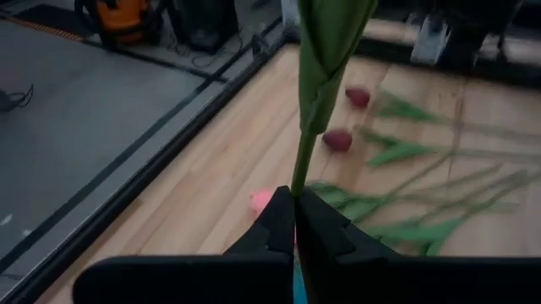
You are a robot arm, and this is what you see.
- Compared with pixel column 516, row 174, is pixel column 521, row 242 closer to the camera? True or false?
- True
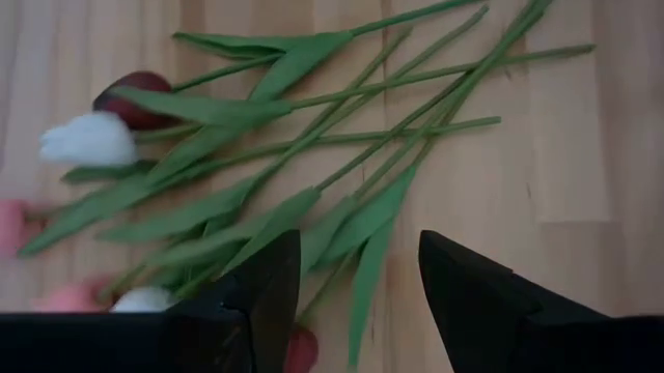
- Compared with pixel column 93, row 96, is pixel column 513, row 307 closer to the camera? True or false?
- True
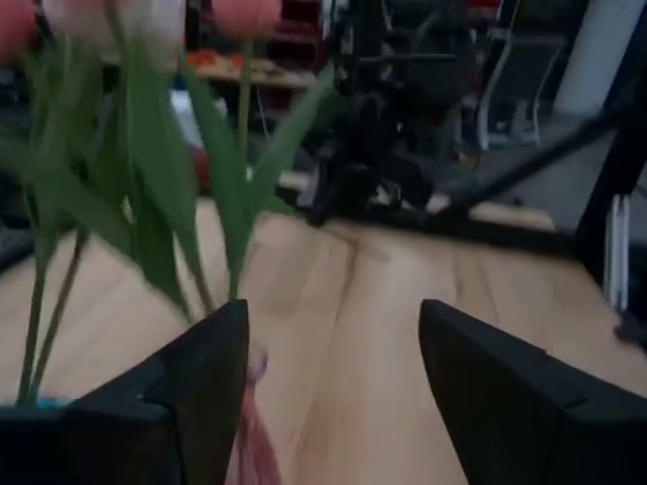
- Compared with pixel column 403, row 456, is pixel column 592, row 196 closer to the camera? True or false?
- False
